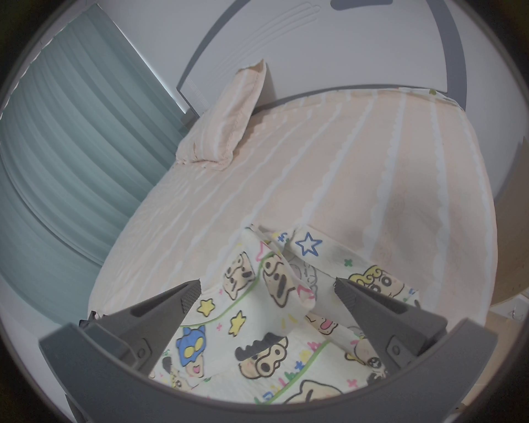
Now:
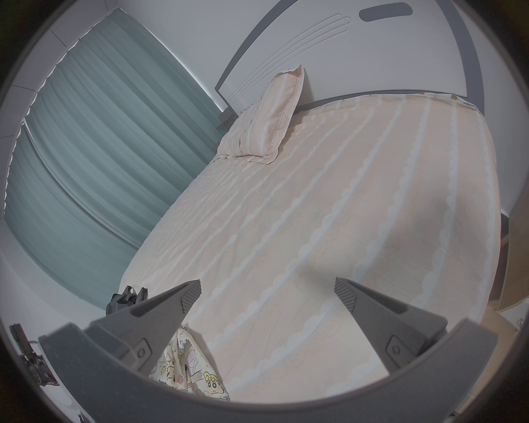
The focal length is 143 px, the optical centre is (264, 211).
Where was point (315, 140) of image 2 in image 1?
[273, 141]
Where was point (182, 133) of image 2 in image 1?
[142, 137]
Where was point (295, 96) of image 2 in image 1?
[255, 93]
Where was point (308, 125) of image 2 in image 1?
[268, 125]
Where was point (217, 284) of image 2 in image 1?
hidden
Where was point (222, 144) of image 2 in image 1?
[180, 148]
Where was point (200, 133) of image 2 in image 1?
[161, 137]
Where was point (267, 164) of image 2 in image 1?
[221, 171]
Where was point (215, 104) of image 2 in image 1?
[177, 105]
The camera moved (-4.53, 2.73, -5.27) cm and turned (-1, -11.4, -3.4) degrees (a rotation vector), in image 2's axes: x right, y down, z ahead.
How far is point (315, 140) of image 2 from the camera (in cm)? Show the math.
Match in image 1: (273, 141)
Lens distortion: too large to triangulate
Depth by eye ≈ 36.3 cm
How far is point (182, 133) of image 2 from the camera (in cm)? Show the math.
Match in image 1: (142, 137)
Lens distortion: too large to triangulate
Depth by eye ≈ 120.3 cm
